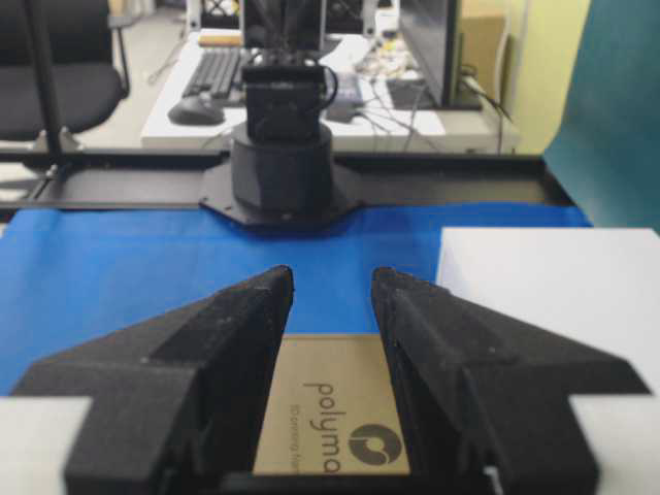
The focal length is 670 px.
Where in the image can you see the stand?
(547, 278)

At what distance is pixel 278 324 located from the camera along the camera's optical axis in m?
0.148

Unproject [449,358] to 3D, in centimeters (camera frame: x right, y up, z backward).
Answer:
(1.7, -1.4, -9.1)

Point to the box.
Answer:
(330,402)

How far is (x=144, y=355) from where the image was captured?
0.299ft

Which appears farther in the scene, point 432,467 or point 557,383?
point 432,467

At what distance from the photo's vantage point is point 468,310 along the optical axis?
0.111 m

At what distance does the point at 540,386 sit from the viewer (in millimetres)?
81

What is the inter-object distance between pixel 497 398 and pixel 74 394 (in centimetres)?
5.0

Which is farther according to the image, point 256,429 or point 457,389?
point 256,429

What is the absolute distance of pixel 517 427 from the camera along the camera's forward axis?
7.7 centimetres

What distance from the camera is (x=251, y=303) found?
0.119 m

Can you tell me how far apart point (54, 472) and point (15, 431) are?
0.035ft

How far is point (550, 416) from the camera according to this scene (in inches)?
3.05

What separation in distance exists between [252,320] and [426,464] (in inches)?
1.53

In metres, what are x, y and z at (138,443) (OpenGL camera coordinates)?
(-0.022, -0.022, -0.077)

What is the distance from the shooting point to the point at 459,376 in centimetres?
8.6

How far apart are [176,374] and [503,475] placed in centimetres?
4.1

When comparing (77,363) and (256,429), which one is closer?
(77,363)
